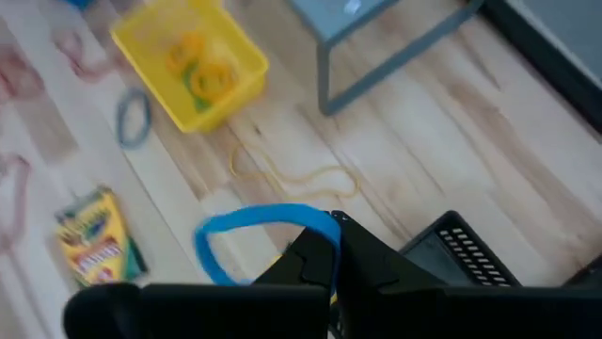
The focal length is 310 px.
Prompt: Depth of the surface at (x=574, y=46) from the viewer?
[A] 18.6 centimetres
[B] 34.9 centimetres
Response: [B] 34.9 centimetres

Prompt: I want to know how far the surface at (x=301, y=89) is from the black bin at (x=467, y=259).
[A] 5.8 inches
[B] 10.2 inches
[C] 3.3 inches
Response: [B] 10.2 inches

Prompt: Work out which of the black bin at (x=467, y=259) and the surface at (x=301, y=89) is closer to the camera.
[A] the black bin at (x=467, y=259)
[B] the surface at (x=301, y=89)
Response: [A] the black bin at (x=467, y=259)

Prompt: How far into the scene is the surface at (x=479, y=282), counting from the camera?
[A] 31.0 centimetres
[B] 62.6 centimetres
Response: [A] 31.0 centimetres

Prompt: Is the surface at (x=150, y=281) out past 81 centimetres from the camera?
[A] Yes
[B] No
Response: [B] No

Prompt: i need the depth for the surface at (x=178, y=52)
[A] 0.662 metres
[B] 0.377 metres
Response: [B] 0.377 metres

